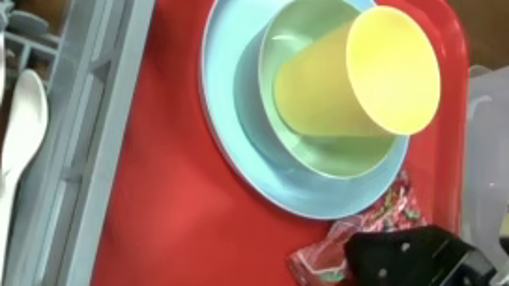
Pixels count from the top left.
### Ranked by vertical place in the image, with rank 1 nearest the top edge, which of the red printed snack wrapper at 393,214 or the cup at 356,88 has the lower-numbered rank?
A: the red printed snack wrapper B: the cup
B

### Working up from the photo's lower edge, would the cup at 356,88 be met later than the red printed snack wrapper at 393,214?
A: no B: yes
B

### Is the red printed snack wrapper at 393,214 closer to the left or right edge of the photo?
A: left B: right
B

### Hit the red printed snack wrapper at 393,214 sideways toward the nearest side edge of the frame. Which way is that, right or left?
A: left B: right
B

